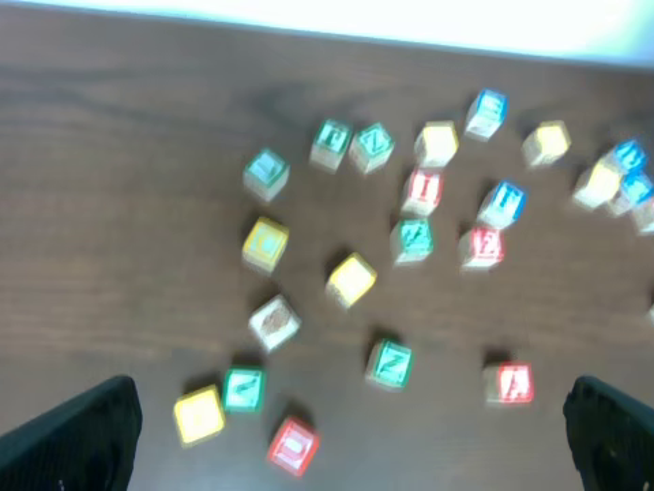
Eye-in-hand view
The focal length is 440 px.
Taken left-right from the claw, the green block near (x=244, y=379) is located 8 centimeters left.
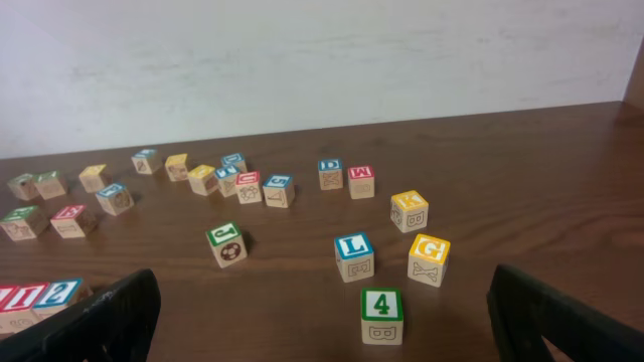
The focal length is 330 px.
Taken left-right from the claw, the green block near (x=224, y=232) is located 10 centimeters left.
